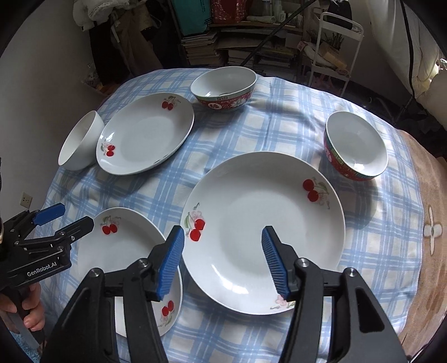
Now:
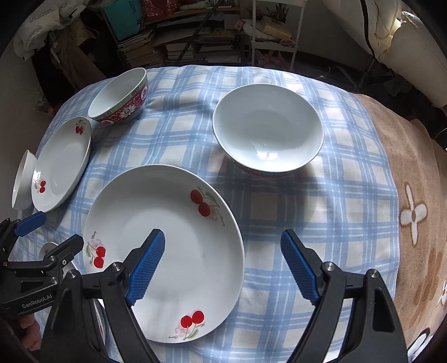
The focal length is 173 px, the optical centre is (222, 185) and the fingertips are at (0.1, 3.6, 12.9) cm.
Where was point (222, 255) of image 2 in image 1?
[323, 235]
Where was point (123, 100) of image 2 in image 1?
[241, 92]
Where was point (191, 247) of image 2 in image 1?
[297, 226]
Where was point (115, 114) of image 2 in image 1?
[229, 101]
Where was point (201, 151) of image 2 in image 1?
[307, 152]
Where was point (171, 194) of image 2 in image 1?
[285, 180]
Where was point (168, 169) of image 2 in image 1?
[287, 159]
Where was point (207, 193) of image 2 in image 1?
[320, 182]
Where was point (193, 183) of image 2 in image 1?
[309, 174]
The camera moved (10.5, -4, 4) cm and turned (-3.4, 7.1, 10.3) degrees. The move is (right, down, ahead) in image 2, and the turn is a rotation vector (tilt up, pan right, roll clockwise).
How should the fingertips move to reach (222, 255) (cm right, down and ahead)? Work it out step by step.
Match in image 1: (323, 235)
Lens distortion: too large to triangulate
Estimated depth: about 15.3 cm
Right of the camera: about -0.1 cm
Down from the camera: about 6.6 cm
From the fingertips = (right, down, depth) - fingertips = (-0.1, 6.6, 15.3) - (0.1, 3.6, 12.9) = (-0.2, 3.0, 2.4) cm
If I closed now, would that point be between the fingertips? no
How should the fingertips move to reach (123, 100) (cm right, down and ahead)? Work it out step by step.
Match in image 1: (241, 92)
Lens distortion: too large to triangulate
Estimated depth: about 18.1 cm
Right of the camera: about -13.1 cm
Down from the camera: about -11.2 cm
From the fingertips = (right, down, depth) - fingertips = (-13.1, -11.2, 18.1) - (0.1, 3.6, 12.9) = (-13.2, -14.8, 5.2) cm
If I closed now, would that point be between the fingertips? no
